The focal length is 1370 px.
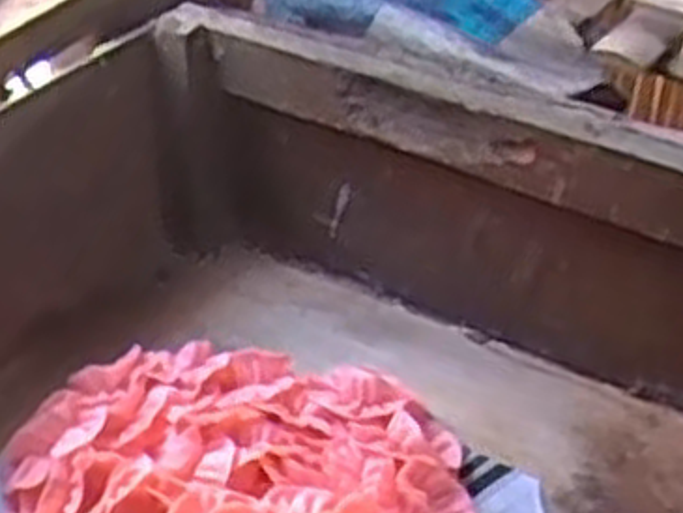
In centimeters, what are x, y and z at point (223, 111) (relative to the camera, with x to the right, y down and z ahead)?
(-8.1, -9.9, 94.0)

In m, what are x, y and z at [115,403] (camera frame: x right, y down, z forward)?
(-0.138, 0.090, 0.825)

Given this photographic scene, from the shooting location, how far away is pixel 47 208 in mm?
901

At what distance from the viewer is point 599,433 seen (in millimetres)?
864

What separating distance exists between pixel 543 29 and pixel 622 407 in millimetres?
308

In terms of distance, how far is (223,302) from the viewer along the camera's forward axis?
986mm

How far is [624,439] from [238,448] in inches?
9.64

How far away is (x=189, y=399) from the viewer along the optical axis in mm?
824

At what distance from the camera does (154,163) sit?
38.14 inches

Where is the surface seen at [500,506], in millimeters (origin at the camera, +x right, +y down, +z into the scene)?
(95, 149, 812)

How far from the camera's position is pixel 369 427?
823mm

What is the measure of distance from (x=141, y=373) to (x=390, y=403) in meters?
0.15

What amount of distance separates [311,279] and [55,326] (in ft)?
0.60

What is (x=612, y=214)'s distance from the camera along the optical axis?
2.629 feet

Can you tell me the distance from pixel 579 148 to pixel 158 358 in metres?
0.29

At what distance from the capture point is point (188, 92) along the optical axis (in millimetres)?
939

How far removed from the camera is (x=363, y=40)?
1.06 meters

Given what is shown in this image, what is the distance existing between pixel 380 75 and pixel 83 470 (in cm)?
30.1
